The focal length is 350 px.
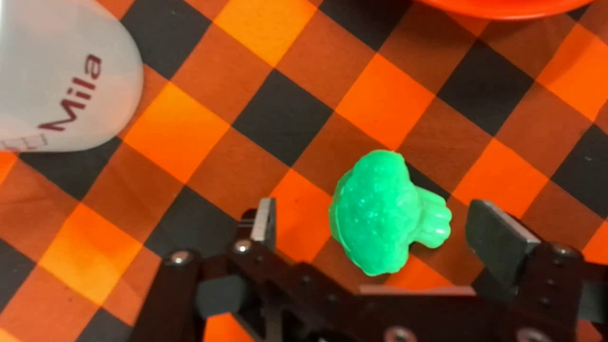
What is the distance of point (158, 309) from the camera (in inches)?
3.44

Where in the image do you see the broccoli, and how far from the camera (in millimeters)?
[380, 213], 157 millimeters

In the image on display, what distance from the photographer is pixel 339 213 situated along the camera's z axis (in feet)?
0.56

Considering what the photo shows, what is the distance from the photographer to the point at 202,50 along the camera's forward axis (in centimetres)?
19.9

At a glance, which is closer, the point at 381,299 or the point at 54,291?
the point at 381,299

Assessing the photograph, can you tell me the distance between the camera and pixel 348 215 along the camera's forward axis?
0.17m

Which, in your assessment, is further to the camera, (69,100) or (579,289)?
(69,100)

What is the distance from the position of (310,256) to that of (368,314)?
0.418ft

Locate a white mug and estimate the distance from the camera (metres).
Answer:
[71,81], 0.135 metres

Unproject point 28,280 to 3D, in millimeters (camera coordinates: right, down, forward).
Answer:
(-158, 62, 199)

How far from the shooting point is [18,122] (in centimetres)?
12.4

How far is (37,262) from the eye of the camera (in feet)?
0.65

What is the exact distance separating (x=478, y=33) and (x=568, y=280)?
15.9 centimetres

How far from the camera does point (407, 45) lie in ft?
0.67

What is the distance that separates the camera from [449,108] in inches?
8.08

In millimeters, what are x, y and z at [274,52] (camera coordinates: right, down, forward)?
(-18, -69, 200)

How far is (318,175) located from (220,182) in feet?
0.19

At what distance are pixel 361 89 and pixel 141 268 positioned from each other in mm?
164

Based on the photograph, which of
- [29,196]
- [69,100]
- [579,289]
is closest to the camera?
[579,289]
